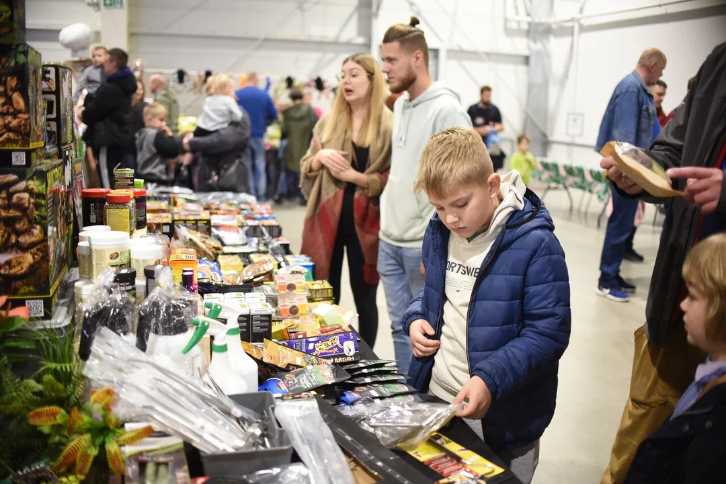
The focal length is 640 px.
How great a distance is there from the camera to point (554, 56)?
45.5ft

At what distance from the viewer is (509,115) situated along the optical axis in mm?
14453

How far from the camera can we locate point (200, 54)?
39.2 ft

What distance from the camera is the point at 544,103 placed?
14164 mm

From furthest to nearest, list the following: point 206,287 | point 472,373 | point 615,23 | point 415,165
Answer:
point 615,23 → point 415,165 → point 206,287 → point 472,373

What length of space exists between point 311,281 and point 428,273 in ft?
2.73

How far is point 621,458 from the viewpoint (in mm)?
2051

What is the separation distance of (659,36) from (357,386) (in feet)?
36.7

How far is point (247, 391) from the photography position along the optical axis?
4.61 feet

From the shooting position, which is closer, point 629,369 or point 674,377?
point 674,377

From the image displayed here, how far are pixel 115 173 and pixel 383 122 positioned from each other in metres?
1.46

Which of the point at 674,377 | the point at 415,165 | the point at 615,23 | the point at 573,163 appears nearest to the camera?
the point at 674,377

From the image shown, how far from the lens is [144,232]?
2.26m

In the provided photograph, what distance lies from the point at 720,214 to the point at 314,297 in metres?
1.42

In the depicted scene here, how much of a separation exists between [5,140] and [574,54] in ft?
44.2

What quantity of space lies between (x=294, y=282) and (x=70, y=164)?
2.89 ft

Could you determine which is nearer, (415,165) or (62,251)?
(62,251)

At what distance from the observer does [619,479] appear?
6.80ft

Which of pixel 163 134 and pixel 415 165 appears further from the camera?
pixel 163 134

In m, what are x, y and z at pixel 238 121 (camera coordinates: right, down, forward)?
(-1.15, -1.12, 5.89)

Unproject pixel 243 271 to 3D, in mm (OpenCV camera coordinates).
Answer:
(-499, 124, 2645)

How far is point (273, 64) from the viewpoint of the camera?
486 inches

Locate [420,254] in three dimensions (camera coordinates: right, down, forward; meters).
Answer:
(0.27, 0.06, 2.95)
